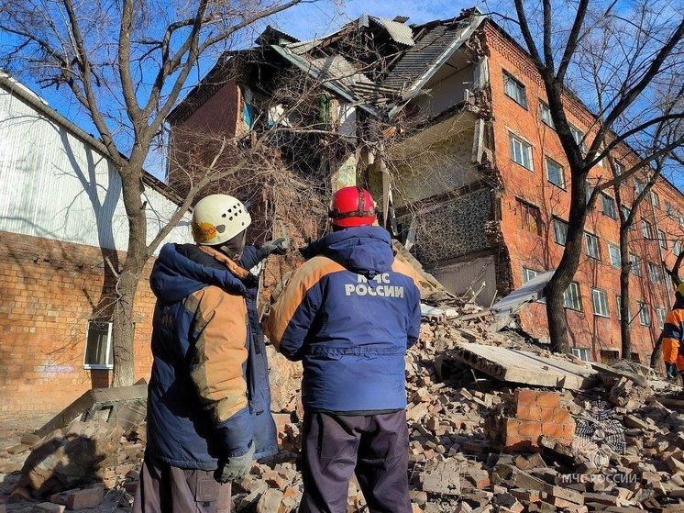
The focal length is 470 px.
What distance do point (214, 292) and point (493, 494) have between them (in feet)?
9.01

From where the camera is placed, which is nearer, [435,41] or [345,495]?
[345,495]

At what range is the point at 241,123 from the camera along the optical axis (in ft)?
54.4

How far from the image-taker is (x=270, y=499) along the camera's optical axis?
319 cm

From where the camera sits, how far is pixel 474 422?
5586 mm

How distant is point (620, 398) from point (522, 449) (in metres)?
2.57

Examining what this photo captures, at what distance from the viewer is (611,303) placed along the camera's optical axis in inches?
804

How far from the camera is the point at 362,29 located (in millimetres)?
16375

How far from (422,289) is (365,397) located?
11169 millimetres

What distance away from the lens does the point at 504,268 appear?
15875mm

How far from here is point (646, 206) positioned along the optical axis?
27.8 metres

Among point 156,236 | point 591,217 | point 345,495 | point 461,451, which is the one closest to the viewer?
point 345,495

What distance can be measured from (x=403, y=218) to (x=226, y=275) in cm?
1682

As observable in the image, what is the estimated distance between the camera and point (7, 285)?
856cm

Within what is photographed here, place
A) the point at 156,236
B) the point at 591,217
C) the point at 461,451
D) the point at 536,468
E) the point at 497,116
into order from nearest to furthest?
the point at 536,468, the point at 461,451, the point at 156,236, the point at 497,116, the point at 591,217

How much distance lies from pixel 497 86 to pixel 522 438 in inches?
649

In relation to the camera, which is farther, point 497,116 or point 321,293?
point 497,116

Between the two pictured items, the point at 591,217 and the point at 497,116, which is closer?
the point at 497,116

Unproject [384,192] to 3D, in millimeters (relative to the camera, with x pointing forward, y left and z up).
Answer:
(14578, -1322, 1990)

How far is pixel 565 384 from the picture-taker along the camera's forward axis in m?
6.52

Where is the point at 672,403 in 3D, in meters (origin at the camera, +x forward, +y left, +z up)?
(5.79, -4.07, -1.81)

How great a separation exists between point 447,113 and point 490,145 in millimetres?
2049

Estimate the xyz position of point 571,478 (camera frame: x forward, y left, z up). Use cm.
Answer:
(365, -178, -172)
